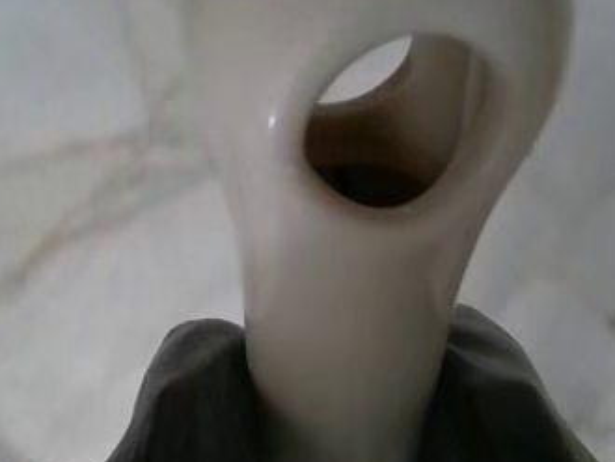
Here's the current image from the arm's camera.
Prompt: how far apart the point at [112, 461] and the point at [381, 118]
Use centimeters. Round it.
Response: approx. 4 cm

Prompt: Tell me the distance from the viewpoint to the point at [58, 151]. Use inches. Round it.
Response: approx. 28 in

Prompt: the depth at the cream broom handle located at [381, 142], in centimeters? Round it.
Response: approx. 7 cm

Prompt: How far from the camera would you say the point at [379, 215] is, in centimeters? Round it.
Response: approx. 6 cm

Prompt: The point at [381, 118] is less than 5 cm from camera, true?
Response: no

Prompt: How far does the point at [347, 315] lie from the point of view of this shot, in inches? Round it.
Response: approx. 3 in

